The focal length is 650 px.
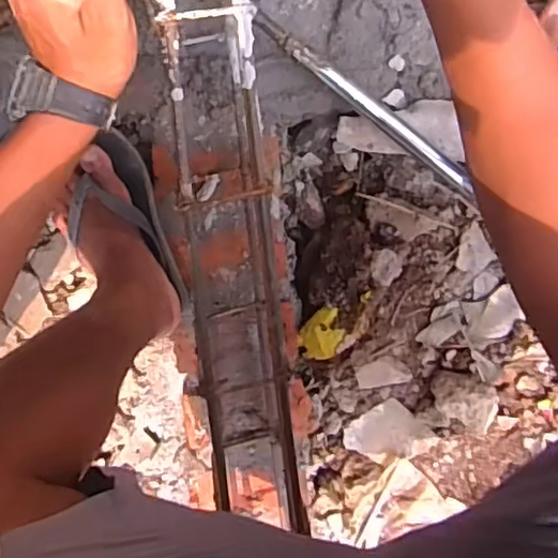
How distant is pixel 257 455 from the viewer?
88.6 cm

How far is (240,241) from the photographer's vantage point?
79.7 centimetres

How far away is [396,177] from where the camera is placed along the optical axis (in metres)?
0.824

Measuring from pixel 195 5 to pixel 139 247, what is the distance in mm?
297

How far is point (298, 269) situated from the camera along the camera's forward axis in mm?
880

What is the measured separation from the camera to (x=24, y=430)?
46.8 cm

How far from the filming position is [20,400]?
483mm

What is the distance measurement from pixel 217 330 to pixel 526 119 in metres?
0.539

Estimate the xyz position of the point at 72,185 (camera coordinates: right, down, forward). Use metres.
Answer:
(-0.251, -0.114, 0.756)

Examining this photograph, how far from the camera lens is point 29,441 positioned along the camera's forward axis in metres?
0.469

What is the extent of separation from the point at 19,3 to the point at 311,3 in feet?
1.464

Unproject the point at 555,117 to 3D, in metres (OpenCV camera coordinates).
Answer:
(0.150, -0.091, 0.360)

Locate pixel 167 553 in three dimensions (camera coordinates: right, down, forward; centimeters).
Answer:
(-8.0, 18.6, 47.8)

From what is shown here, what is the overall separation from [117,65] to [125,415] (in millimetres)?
609

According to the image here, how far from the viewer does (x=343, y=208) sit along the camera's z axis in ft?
2.898

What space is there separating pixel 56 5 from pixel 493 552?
1.616 feet

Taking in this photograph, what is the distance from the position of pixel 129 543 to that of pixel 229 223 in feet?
1.362

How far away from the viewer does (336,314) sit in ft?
2.836
